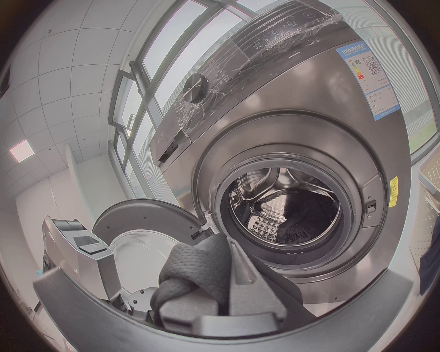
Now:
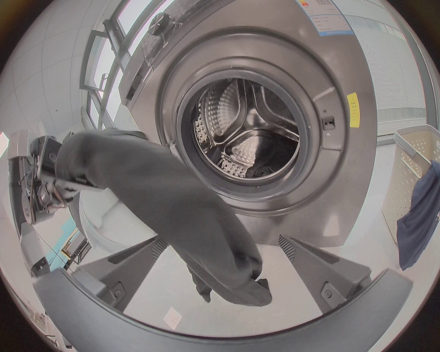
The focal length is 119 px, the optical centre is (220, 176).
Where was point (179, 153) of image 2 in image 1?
[215, 224]
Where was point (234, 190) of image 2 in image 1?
[270, 259]
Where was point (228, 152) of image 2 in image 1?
[258, 208]
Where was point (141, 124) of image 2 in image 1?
[174, 189]
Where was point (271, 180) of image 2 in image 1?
[310, 248]
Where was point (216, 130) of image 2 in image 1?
[245, 187]
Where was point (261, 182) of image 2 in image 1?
[298, 249]
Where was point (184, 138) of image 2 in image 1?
[222, 210]
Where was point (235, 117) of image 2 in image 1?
[265, 176]
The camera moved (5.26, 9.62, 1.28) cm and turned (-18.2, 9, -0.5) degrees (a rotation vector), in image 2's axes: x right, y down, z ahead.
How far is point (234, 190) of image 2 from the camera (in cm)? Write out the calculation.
In image 1: (270, 259)
Lens distortion: too large to triangulate
Depth by eye ≈ 35.7 cm
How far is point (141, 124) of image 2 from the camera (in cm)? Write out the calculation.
In image 1: (174, 189)
Lens distortion: too large to triangulate
Depth by eye ≈ 32.8 cm
